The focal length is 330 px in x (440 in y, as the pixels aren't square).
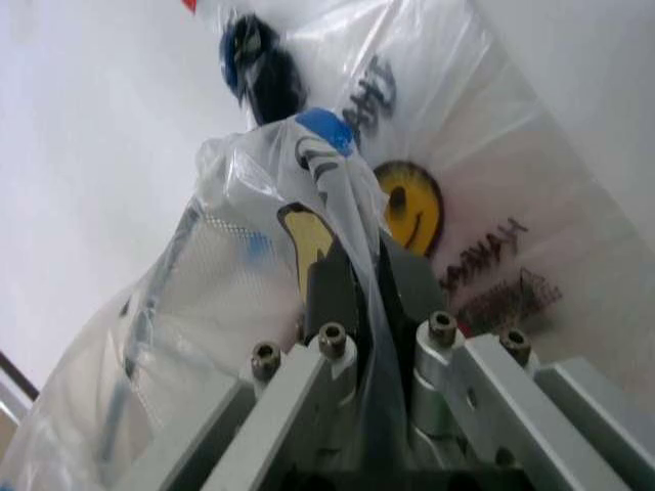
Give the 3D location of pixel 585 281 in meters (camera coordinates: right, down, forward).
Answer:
(0.211, 0.020, 0.266)

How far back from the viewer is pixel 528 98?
0.241m

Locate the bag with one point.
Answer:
[245, 307]

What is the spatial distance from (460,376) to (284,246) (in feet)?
0.333

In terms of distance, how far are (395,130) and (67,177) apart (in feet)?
1.543

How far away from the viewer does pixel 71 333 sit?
603mm

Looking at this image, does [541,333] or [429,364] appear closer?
[429,364]

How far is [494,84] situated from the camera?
24.7 cm

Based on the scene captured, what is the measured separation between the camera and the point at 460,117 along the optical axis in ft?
0.871

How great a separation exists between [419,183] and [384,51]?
0.091m

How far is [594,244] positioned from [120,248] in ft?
1.851

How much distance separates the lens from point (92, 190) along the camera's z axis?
1.530ft

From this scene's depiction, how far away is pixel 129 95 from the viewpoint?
39.7 centimetres

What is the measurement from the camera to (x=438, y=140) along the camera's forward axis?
280 mm

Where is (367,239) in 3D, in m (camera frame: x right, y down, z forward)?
(0.015, -0.003, 0.119)

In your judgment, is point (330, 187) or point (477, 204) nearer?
point (330, 187)

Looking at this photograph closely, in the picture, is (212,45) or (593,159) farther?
(212,45)

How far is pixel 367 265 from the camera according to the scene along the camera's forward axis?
4.46 inches
